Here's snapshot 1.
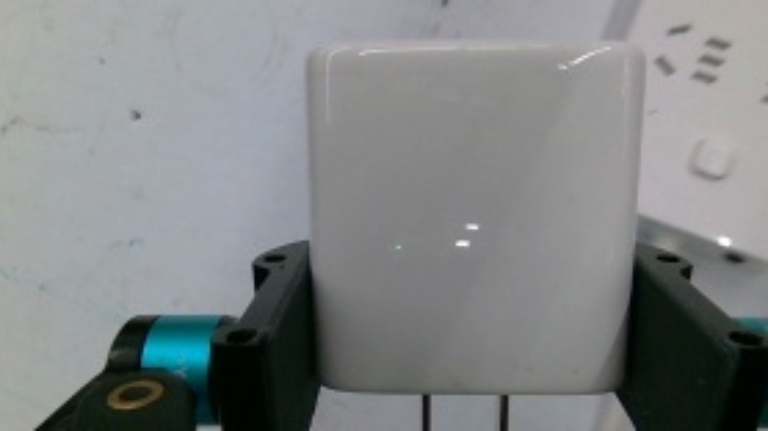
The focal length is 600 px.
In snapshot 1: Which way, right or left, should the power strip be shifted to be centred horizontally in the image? left
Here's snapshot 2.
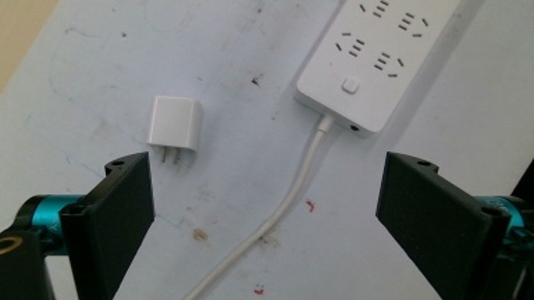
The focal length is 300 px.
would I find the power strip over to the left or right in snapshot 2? right
